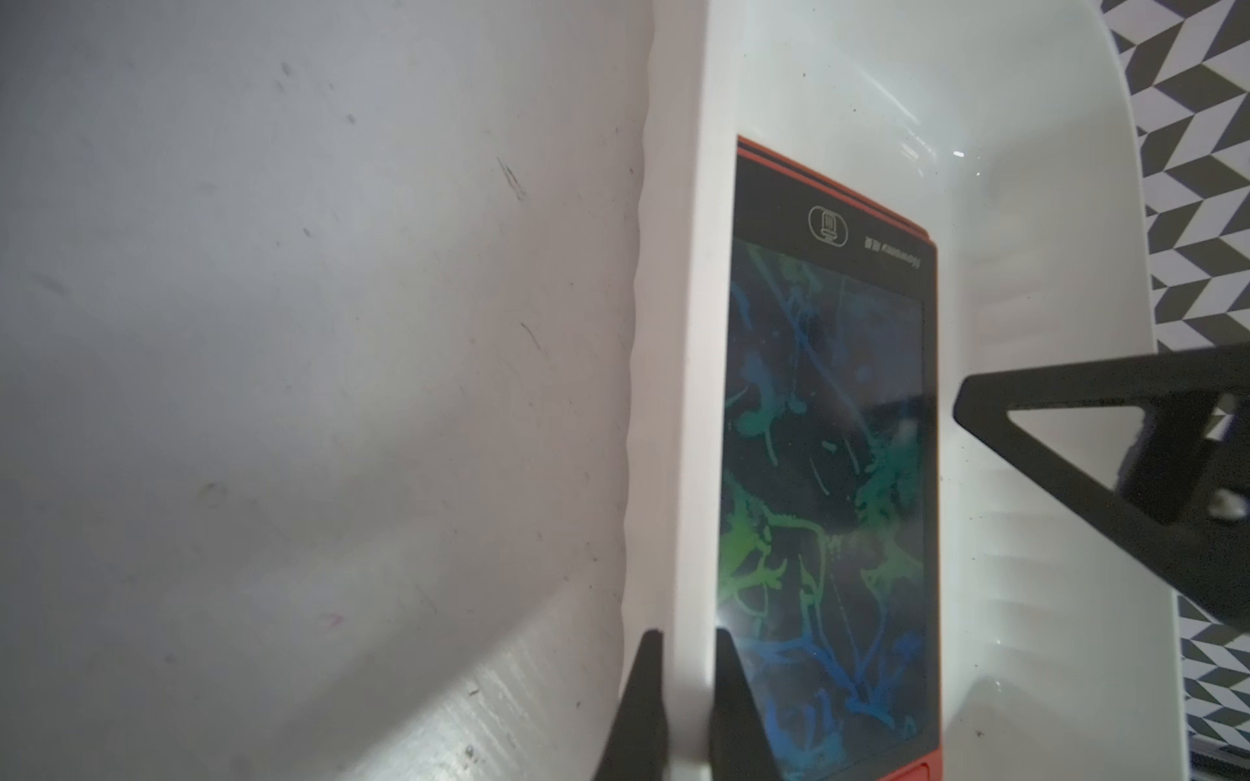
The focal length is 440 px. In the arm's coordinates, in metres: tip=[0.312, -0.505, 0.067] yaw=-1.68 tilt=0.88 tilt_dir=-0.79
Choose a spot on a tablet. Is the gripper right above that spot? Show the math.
Tablet: at (827, 578)
Where the gripper would land: (588, 627)
Error right in the image ≈ 0.076 m
Error up in the image ≈ 0.007 m
Image right, in the arm's axes = (cos(yaw), sin(yaw)) = (cos(-1.68), sin(-1.68)) = (-0.109, -0.994)
Image up, in the arm's axes = (-sin(yaw), cos(yaw)) = (0.994, -0.109)
Move = error right × image right + error up × image up = 0.076 × (-0.109, -0.994) + 0.007 × (0.994, -0.109) = (-0.001, -0.076) m
Goal = tip + move = (0.312, -0.505) + (-0.001, -0.076) = (0.311, -0.581) m
Distance to move = √((-0.001)² + (-0.076)²) = 0.076 m
Lined up (within 0.02 m)? 0.076 ≥ 0.02, so no
